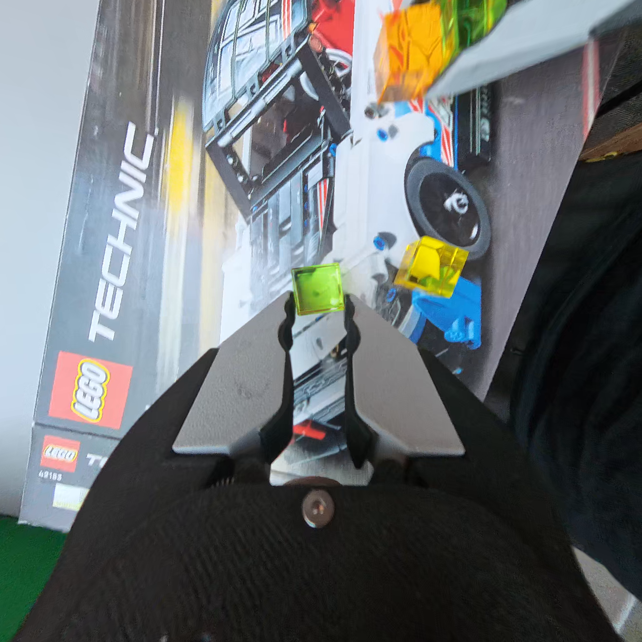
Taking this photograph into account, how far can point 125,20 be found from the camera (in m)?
0.132

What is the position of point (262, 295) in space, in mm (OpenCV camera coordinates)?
(-34, -15, 159)

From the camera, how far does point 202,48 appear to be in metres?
0.138

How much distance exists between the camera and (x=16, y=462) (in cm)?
23.5

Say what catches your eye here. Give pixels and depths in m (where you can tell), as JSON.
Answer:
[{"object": "clear yellow cube", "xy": [431, 266]}, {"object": "big toy-set box", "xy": [146, 208], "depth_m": 0.147}, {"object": "clear lime-green cube", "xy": [317, 294]}]

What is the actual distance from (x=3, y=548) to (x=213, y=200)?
1.061 ft

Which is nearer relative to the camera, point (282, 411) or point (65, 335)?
point (282, 411)

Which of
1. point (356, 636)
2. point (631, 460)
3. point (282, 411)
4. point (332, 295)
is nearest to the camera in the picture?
point (356, 636)

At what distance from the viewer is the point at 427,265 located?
0.140 m

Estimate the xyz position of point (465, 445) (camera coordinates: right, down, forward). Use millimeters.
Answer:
(35, 30, 64)

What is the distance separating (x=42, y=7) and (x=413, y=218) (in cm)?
21.0

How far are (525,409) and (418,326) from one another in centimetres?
15.4

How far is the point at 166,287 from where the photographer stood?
154 mm

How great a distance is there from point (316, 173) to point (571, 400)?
0.798 ft

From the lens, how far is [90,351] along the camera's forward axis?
0.154 meters

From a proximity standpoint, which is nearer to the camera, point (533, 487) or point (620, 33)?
point (533, 487)

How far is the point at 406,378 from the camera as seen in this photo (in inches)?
3.23

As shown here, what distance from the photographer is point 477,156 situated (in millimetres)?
153
